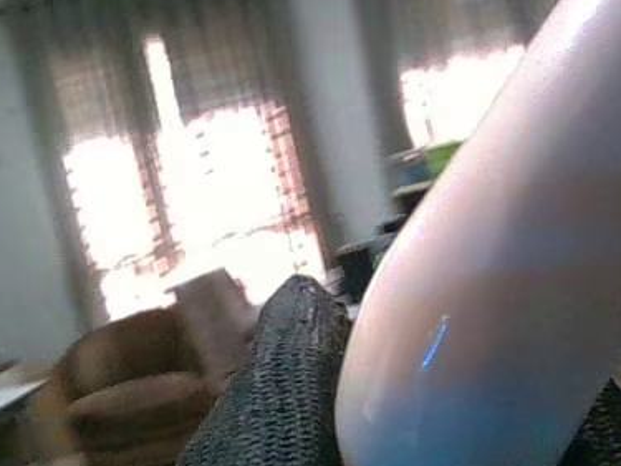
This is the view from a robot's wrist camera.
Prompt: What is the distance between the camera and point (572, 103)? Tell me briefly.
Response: From where the picture was taken, point (572, 103) is about 57 mm away.

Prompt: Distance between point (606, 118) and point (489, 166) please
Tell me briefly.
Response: distance from point (606, 118) to point (489, 166) is roughly 11 mm

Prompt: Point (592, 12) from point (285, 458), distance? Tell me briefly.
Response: As the crow flies, point (592, 12) to point (285, 458) is 49 mm.

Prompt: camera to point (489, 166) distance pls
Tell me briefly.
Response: The camera sees point (489, 166) at a depth of 60 mm.

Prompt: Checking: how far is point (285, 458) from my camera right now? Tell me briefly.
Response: Seen from the camera, point (285, 458) lies at a depth of 61 mm.

